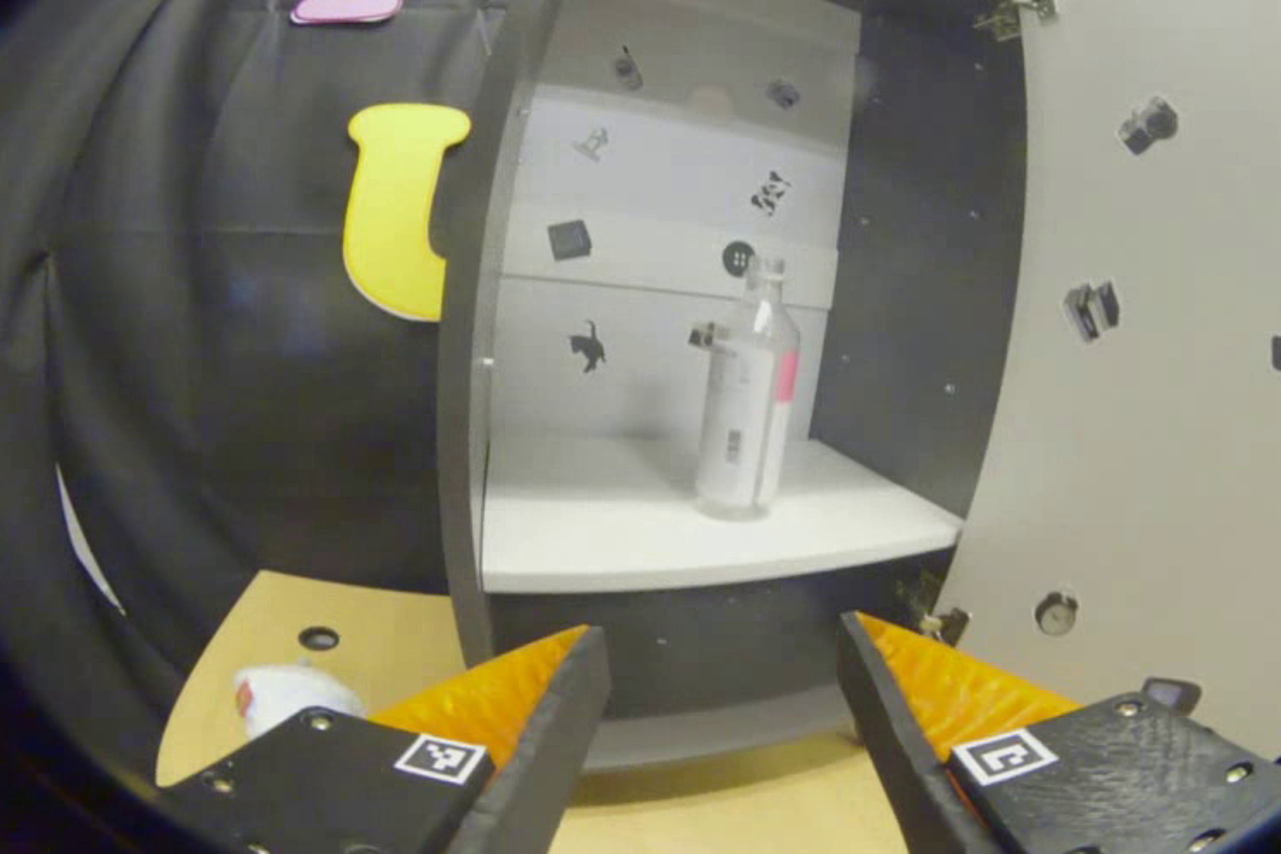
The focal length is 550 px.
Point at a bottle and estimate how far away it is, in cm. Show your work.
Location: (752, 342)
Edges: (707, 388), (793, 388)
Size in the image = 793 - 707 = 86 px
True size ≈ 6.0 cm
Depth = focal length · true size / size in the image = 550 · 6.0 / 86 = 38.4 cm
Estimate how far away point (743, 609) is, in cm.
52.9
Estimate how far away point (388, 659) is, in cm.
49.1
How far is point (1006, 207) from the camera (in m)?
0.39
